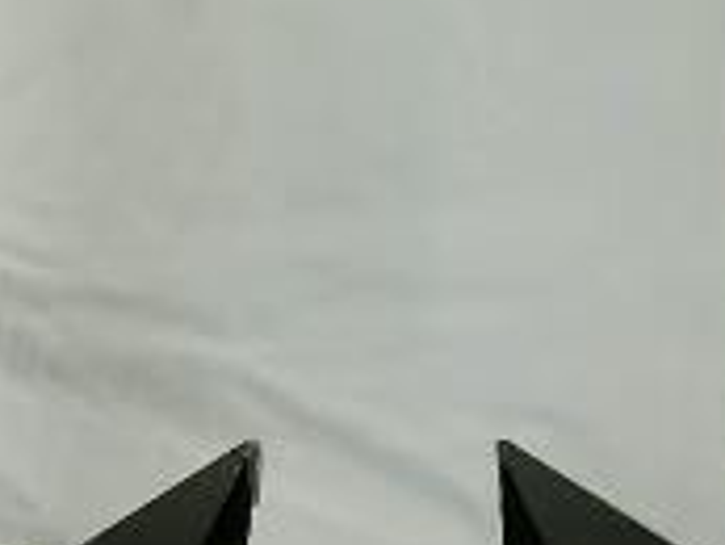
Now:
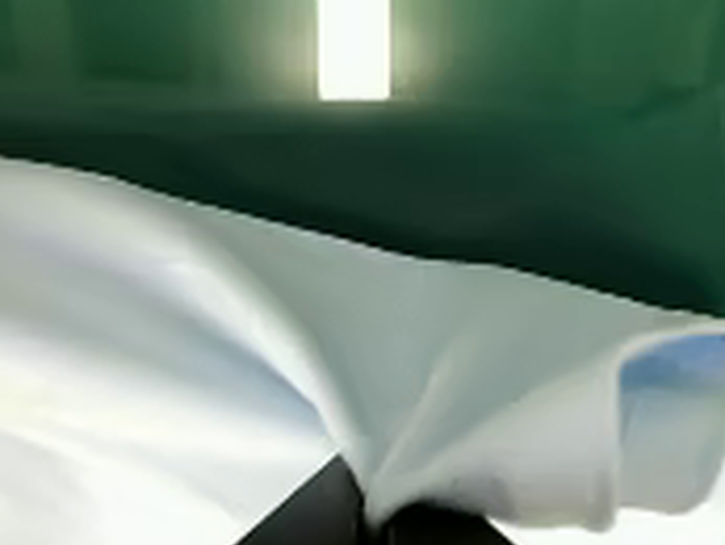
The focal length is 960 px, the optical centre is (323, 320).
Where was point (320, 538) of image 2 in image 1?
on the gripper
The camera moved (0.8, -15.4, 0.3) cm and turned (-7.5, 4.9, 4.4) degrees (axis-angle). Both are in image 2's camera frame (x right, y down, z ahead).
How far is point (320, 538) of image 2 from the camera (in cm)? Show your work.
Same point in image 1: it moves with the camera, so can't triangulate
Depth ≈ 12.6 cm
